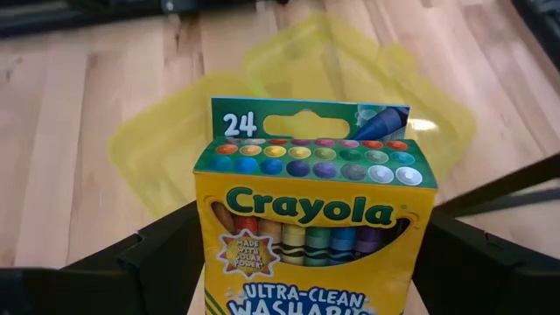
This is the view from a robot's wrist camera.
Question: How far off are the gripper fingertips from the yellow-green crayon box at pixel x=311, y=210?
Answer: 3.4 centimeters.

